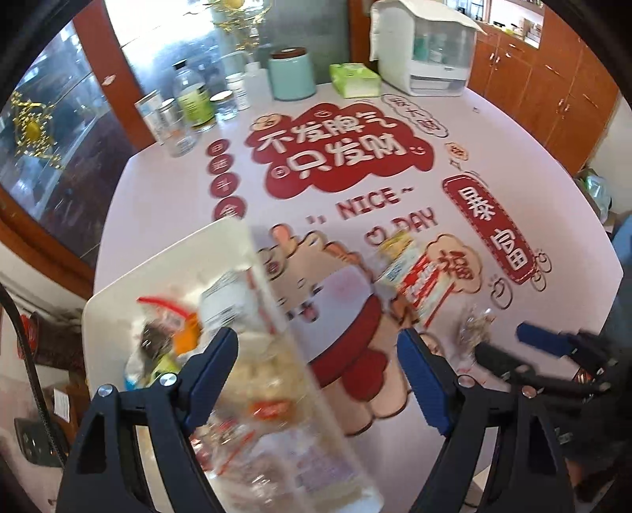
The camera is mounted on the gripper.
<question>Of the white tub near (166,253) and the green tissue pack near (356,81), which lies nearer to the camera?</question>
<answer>Going with the white tub.</answer>
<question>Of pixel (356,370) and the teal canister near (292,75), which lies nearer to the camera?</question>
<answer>Going with pixel (356,370).</answer>
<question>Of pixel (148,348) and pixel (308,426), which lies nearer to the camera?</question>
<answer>Going with pixel (308,426).</answer>
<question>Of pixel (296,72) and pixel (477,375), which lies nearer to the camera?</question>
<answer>Going with pixel (477,375).</answer>
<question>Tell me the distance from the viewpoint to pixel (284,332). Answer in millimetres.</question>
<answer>201 mm or so.</answer>
